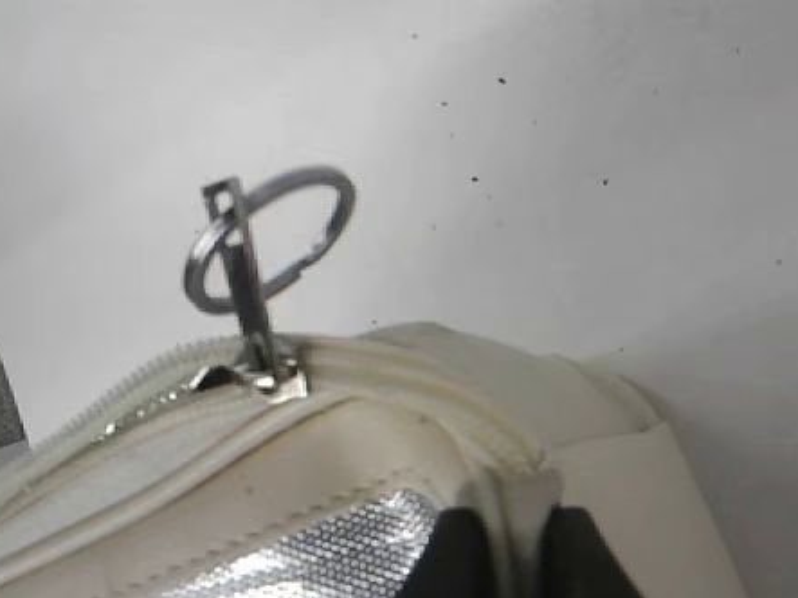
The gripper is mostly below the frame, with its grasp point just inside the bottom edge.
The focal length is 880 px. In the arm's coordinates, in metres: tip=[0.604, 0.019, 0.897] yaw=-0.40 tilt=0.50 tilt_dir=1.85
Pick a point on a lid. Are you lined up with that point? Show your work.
Lid: at (519, 543)
Going straight down, the gripper lands at: (652, 476)
Gap right in the image: about 0.003 m
Gap up in the image: about 0.008 m (measured in the arm's xy plane; from this camera angle, the point appears below the landing spot)
Image right, in the arm's axes = (cos(yaw), sin(yaw)) = (cos(-0.40), sin(-0.40)) = (0.921, -0.389)
Image up, in the arm's axes = (-sin(yaw), cos(yaw)) = (0.389, 0.921)
Move = gap right * image right + gap up * image up = 0.003 * (0.921, -0.389) + 0.008 * (0.389, 0.921) = (0.006, 0.006) m
Target = tip + move = (0.604, 0.019) + (0.006, 0.006) = (0.610, 0.025) m
Distance to move = sqrt(0.006^2 + 0.006^2) = 0.008 m
Lined up (within 0.02 m)? 0.008 < 0.02, so yes
